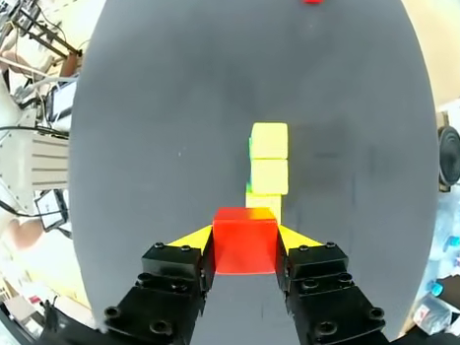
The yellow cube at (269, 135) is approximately 3.2 centimeters in width.
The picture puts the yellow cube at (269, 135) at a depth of 18.0 centimeters.
